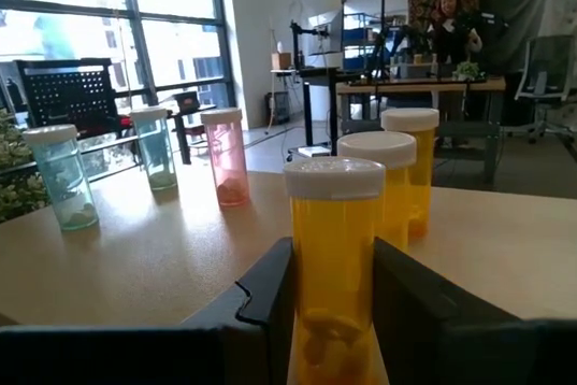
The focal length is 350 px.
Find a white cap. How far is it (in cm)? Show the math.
Position in the image: (334, 179)
Opposite edges: (286, 178), (384, 178)
Size in pixels = 384 − 286 = 98 px
Physical size ≈ 2.3 cm
Depth = focal length × physical size / size in pixels = 350 × 2.3 / 98 = 8.2 cm
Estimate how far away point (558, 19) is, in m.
3.431
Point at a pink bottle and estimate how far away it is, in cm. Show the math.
Position in the image: (220, 120)
Opposite edges: (210, 159), (244, 155)
Size in pixels = √((244 − 210)² + (159 − 155)²) = 34 px
Physical size ≈ 2.3 cm
Depth = focal length × physical size / size in pixels = 350 × 2.3 / 34 = 23.7 cm
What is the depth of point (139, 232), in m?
0.203
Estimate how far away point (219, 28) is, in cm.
434.9
